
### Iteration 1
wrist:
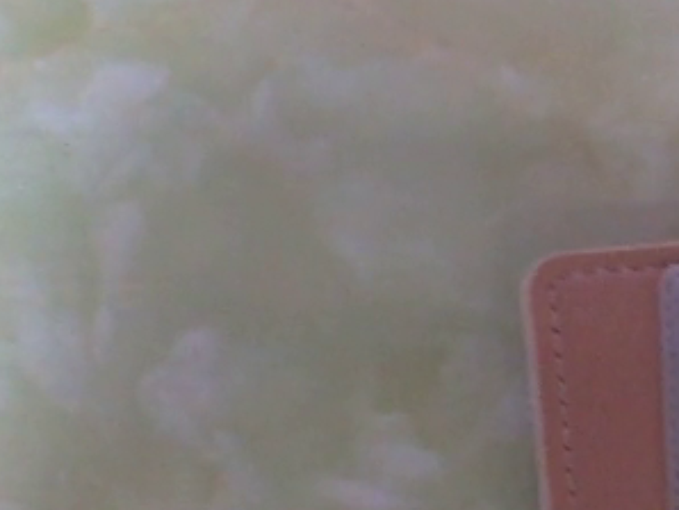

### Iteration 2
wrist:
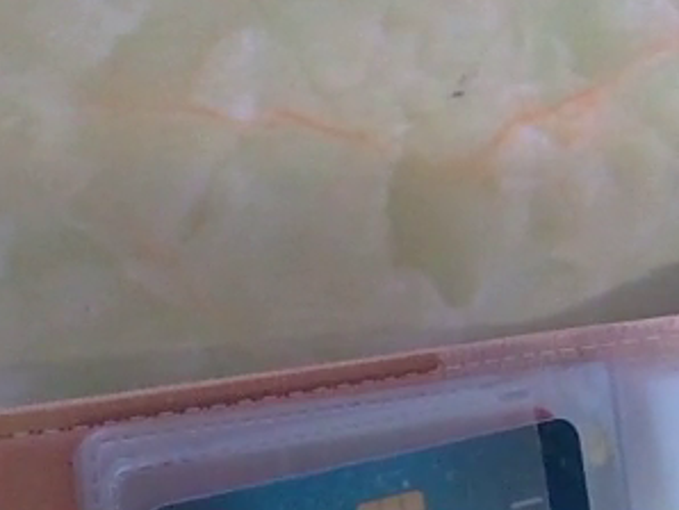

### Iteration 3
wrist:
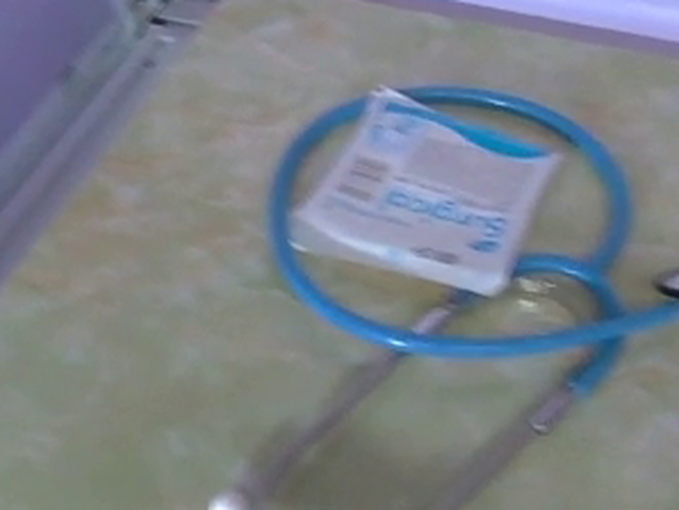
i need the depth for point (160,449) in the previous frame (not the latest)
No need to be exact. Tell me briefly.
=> Roughly 98 millimetres from the viewpoint.
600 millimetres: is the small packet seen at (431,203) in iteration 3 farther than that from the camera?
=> No.
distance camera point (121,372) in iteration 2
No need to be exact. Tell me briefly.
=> Around 105 millimetres.
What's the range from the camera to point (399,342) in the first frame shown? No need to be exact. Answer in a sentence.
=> The depth is 122 millimetres.
